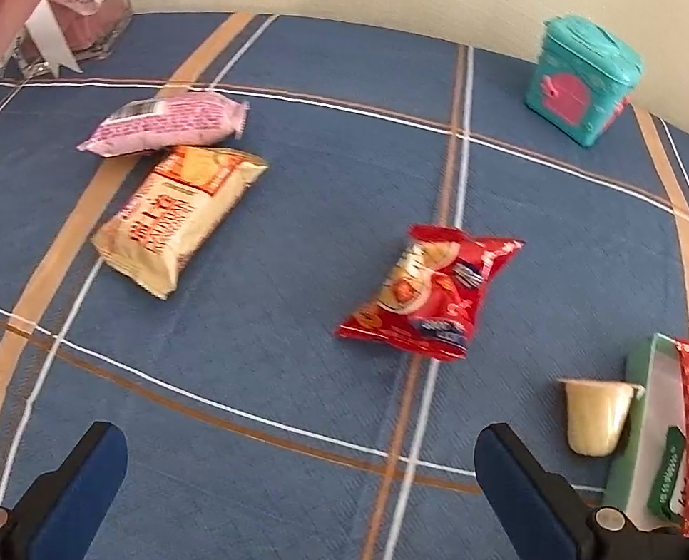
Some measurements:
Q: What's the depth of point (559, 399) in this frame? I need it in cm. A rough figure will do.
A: roughly 21 centimetres
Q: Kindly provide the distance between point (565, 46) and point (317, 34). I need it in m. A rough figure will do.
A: roughly 0.22 metres
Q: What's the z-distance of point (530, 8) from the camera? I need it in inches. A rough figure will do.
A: roughly 14 inches
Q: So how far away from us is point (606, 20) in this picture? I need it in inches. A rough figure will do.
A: roughly 13 inches
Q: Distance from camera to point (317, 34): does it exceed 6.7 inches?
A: yep
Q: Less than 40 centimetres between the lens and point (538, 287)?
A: yep
